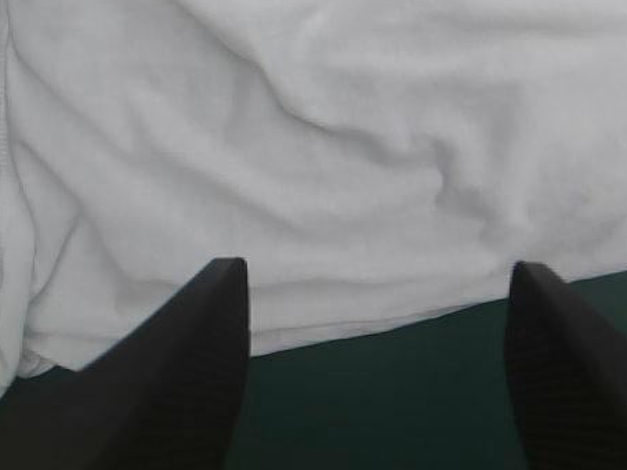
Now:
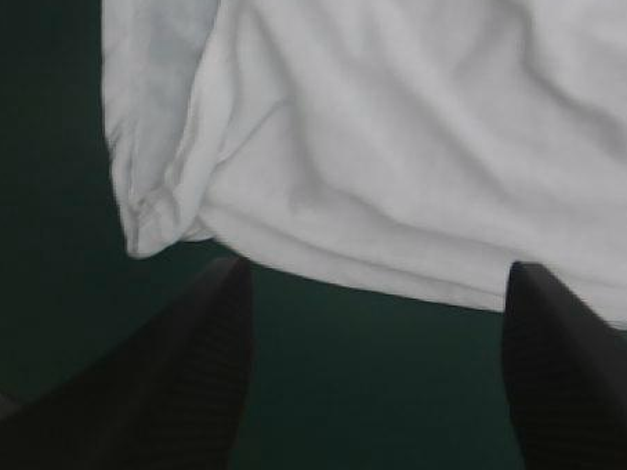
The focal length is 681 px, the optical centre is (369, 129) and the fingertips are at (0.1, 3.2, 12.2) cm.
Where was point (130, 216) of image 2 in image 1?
out of view
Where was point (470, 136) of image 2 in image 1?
[255, 189]
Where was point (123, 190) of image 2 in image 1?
out of view
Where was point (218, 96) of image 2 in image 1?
[17, 230]
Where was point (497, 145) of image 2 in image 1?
[281, 189]
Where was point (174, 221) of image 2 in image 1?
[3, 364]
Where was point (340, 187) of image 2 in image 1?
[146, 278]
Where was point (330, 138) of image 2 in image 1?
[128, 236]
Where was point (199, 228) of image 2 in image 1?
[37, 361]
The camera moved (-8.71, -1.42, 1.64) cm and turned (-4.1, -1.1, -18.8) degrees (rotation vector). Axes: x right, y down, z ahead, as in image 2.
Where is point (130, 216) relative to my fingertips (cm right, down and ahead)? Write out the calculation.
Match in image 1: out of view, so can't triangulate
Depth: about 29.4 cm
Right of the camera = (x - centre x) * depth / focal length = (130 - 369) * 29.4 / 681 = -10.3 cm
Down from the camera = (y - centre y) * depth / focal length = (216 - 129) * 29.4 / 681 = 3.8 cm
Offset = (right, down, depth) - fingertips = (-10.3, 3.8, 29.4) - (0.1, 3.2, 12.2) = (-10.4, 0.6, 17.2) cm
Between the fingers? no
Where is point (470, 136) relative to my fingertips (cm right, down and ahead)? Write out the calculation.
Match in image 1: (255, 189)
Lens distortion: small
Without the rotation = (255, 189) rotated by (4.1, 1.1, 18.8) degrees = (263, 103)
Shift in x = 263 - 470 = -207 px
Pixels from centre = 263 - 369 = -106 px
Depth = (focal length * move right - pixels from centre * move ahead) / shift = (681 * (-8.71) - (-106) * 1.64) / (-207) = (-5931.51 - (-173.84)) / (-207) = -5757.67 / (-207) = 27.8 cm
Right of the camera = (x - centre x) * depth / focal length = (470 - 369) * 27.8 / 681 = 4.1 cm
Down from the camera = (y - centre y) * depth / focal length = (136 - 129) * 27.8 / 681 = 0.3 cm
Offset = (right, down, depth) - fingertips = (4.1, 0.3, 27.8) - (0.1, 3.2, 12.2) = (4.0, -2.9, 15.6) cm
Between the fingers? no
